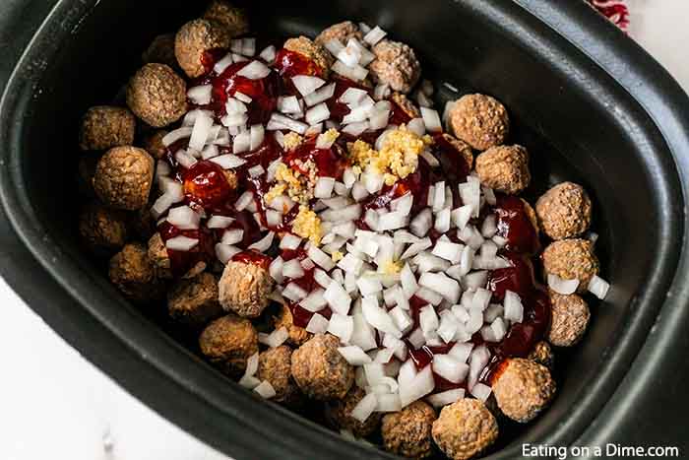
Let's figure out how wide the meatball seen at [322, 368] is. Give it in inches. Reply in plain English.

The meatball seen at [322, 368] is approximately 1.0 in in width.

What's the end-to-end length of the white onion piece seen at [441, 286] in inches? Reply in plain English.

The actual length of the white onion piece seen at [441, 286] is close to 0.7 in.

